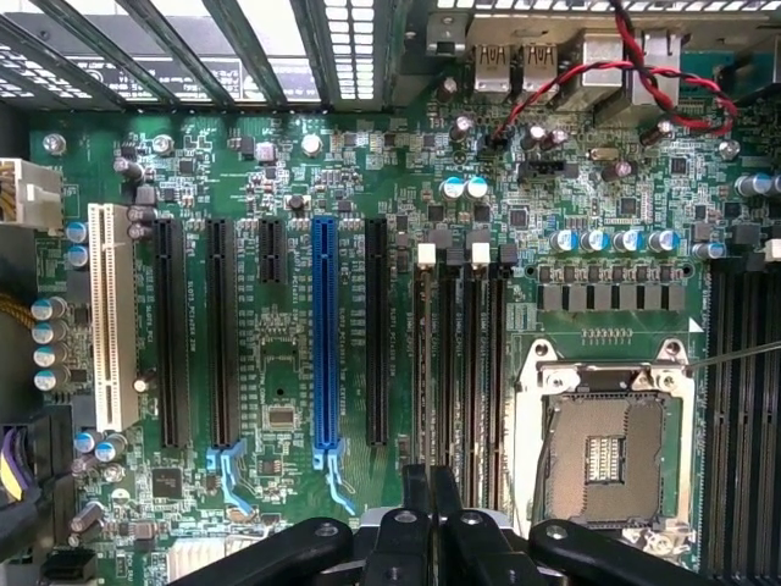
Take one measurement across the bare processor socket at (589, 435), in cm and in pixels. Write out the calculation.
Actual size ≈ 7.6 cm
Opposite edges: (515, 435), (691, 435)
Size in pixels = 691 − 515 = 176 px
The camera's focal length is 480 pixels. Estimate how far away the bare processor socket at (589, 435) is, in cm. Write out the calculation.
Distance from the camera = focal length × actual size ÷ size in pixels = 480 × 7.6 ÷ 176 = 20.7 cm
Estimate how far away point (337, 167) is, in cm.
19.2
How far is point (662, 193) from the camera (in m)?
0.197
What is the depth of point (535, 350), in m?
0.199
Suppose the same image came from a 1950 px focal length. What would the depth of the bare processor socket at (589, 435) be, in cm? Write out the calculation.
Distance from the camera = focal length × actual size ÷ size in pixels = 1950 × 7.6 ÷ 176 = 84.2 cm
